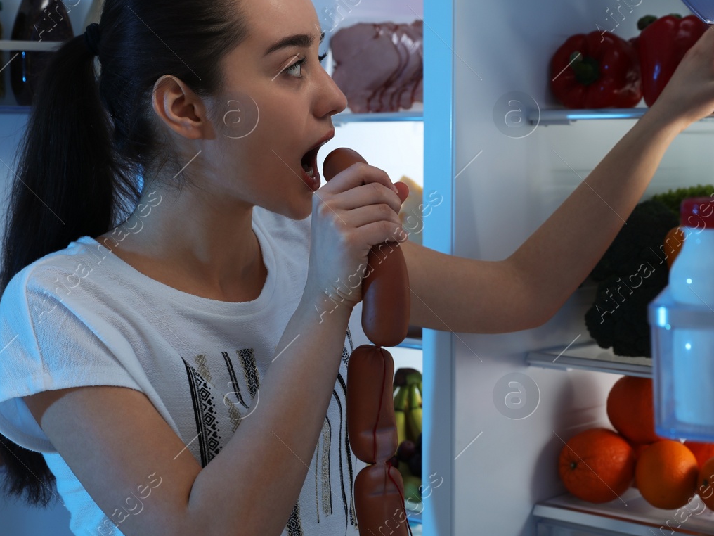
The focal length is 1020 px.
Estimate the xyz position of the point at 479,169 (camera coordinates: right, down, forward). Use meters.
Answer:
(0.16, -0.13, 1.35)

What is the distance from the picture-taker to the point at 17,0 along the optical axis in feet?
5.44

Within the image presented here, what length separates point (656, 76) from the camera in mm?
1327

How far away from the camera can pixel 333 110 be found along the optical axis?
3.54 feet

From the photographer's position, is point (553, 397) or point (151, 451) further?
point (553, 397)

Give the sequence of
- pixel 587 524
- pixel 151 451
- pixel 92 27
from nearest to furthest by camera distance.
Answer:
1. pixel 151 451
2. pixel 92 27
3. pixel 587 524

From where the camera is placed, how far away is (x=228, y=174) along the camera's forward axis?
1.10m

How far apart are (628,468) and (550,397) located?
150 mm

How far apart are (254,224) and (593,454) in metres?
0.58

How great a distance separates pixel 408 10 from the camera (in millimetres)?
1874

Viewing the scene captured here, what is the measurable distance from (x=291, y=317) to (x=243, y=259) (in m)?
0.17

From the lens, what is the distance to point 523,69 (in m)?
1.41

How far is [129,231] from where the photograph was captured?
120cm

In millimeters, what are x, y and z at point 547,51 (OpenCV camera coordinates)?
(275, -312, 1457)

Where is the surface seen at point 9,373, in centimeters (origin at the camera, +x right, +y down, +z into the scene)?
(-35, 11, 103)

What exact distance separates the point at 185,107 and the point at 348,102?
62 cm

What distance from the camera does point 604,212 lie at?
4.14 feet

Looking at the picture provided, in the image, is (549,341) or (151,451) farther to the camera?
(549,341)

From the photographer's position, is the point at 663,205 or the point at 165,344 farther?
the point at 663,205

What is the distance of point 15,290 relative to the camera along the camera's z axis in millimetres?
1076

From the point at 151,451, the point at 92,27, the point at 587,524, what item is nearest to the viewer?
the point at 151,451

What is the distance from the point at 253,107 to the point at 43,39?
654 mm

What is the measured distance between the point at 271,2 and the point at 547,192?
569 millimetres
